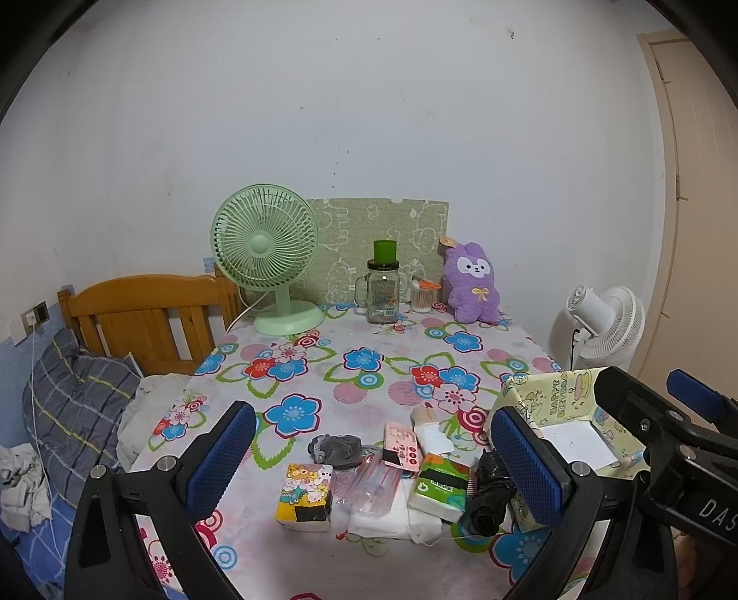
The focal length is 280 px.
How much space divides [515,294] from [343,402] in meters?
0.664

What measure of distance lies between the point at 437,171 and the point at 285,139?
40.4 cm

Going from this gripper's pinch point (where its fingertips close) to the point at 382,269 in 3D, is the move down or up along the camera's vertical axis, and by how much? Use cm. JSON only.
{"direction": "up", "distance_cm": 14.9}

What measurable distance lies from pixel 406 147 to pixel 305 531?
0.781 metres

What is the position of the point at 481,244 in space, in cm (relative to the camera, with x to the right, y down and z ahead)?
(30.8, -21.9, 73.8)

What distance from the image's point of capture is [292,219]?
0.477 metres

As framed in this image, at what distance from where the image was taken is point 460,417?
1.229 ft

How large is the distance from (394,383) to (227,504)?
1.013 feet

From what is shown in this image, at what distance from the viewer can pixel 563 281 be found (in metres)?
0.796

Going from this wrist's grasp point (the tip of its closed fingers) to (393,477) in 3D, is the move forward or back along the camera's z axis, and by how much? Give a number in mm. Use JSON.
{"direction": "forward", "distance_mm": 127}

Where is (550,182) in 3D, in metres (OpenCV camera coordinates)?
(0.542, -0.426, 0.659)

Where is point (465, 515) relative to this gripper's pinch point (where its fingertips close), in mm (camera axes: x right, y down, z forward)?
(87, 143, 76)

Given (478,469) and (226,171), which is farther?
(226,171)

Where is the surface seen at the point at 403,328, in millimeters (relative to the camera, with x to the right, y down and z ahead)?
(71, 14, 636)

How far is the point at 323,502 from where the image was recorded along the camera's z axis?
230 mm

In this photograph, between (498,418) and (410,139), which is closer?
(498,418)

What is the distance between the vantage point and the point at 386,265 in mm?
612

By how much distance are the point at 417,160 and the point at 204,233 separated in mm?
610

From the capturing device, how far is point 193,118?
51.9 cm

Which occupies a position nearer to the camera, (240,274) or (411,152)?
(240,274)

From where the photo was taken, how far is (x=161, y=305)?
703 millimetres

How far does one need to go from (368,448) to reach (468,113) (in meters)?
0.804

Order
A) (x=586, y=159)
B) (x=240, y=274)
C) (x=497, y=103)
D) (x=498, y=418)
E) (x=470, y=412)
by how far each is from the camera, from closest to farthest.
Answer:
(x=498, y=418), (x=470, y=412), (x=240, y=274), (x=497, y=103), (x=586, y=159)

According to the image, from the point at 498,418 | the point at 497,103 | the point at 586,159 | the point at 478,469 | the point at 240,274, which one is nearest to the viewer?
the point at 498,418

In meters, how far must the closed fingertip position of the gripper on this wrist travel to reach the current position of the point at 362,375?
0.347

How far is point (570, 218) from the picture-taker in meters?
0.706

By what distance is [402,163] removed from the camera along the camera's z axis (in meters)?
0.640
